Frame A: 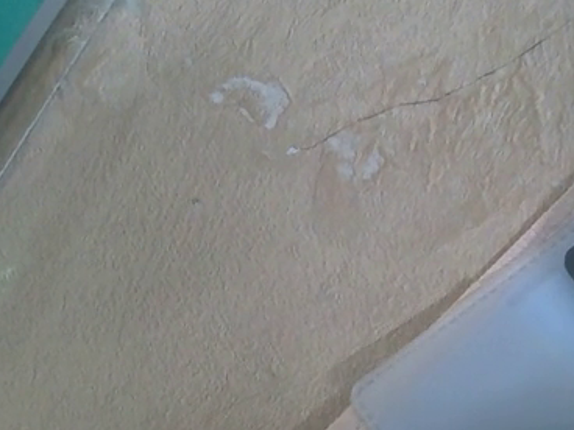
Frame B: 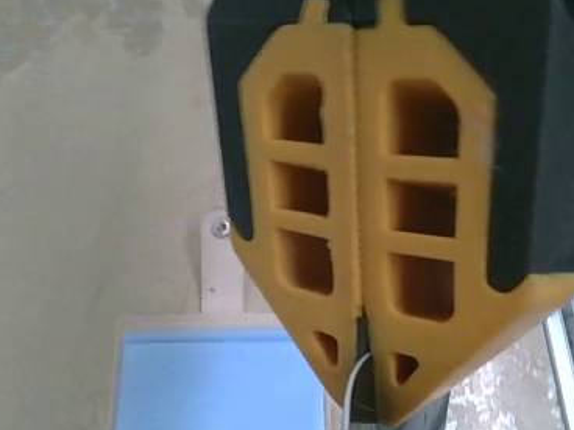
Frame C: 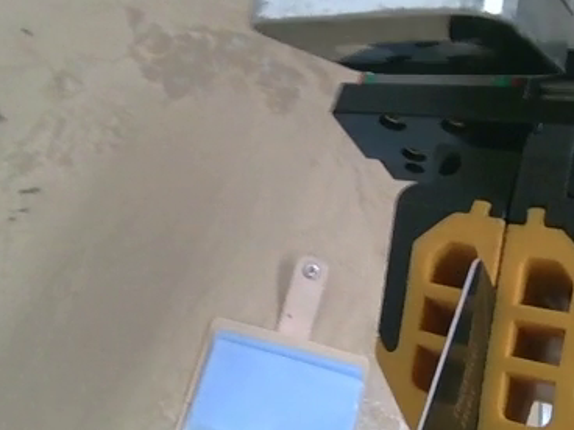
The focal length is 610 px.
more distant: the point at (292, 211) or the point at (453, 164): the point at (292, 211)
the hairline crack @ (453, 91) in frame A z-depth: 11.0 cm
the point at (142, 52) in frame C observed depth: 53.0 cm
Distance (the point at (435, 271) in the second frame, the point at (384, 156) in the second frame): 1.9 cm
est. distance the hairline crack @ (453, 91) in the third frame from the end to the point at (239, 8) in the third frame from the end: 4.5 cm
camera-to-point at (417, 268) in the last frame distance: 13.5 cm
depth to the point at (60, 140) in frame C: 46.3 cm
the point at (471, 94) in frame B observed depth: 7.3 cm
